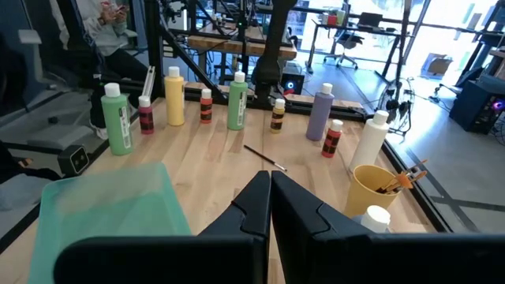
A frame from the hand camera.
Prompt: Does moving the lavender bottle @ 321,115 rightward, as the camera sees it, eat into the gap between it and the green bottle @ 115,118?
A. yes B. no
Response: B

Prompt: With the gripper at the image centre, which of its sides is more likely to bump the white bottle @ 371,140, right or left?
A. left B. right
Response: B

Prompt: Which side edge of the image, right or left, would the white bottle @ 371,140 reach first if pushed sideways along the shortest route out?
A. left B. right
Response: B

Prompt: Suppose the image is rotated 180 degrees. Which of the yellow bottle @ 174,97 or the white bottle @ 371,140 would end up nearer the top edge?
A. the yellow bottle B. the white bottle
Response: B

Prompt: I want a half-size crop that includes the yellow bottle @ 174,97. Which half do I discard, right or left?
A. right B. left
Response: A

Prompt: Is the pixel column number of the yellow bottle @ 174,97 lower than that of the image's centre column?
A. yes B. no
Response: A

